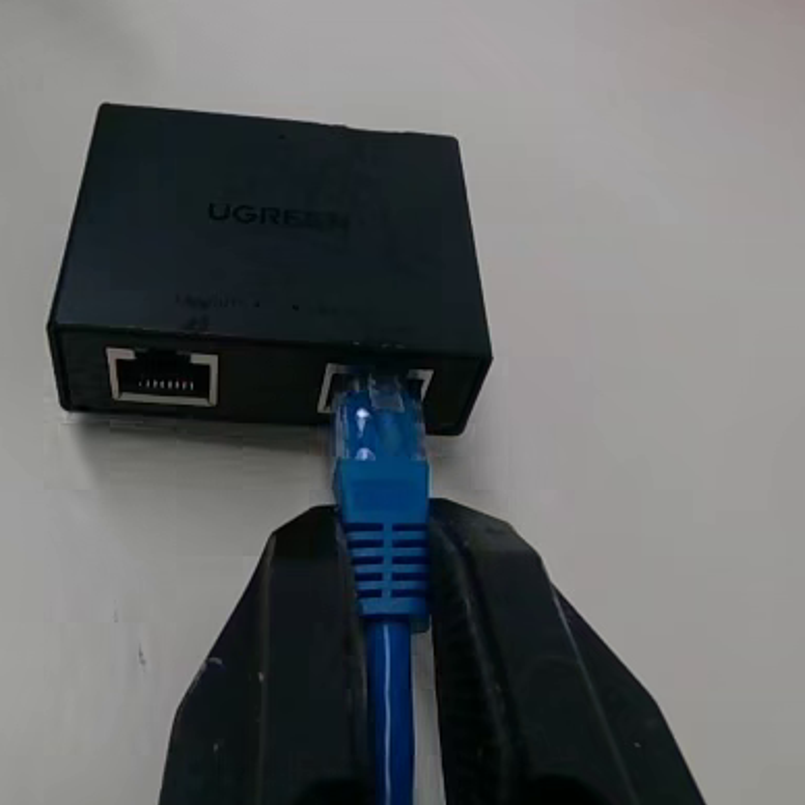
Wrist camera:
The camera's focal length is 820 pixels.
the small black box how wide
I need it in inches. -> 2.2 inches
